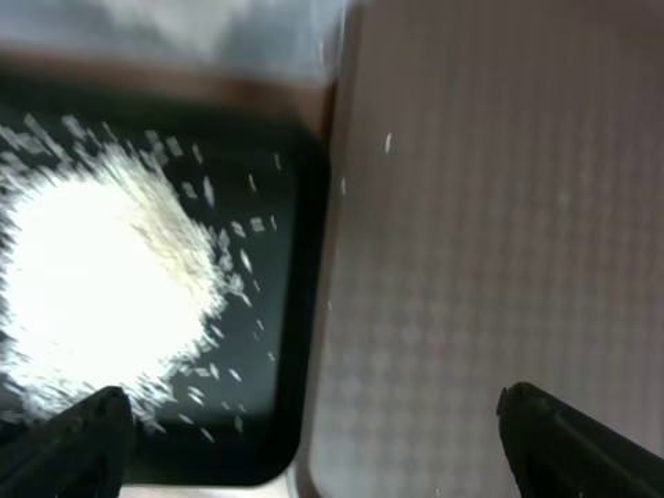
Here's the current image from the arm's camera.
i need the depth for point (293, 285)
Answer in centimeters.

~26.2 cm.

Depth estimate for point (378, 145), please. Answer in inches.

~11.2 in.

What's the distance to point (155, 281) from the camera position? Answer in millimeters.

~244 mm.

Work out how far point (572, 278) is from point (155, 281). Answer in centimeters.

~27.3 cm.

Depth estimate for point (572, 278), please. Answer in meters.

~0.316 m.

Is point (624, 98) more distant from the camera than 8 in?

Yes.

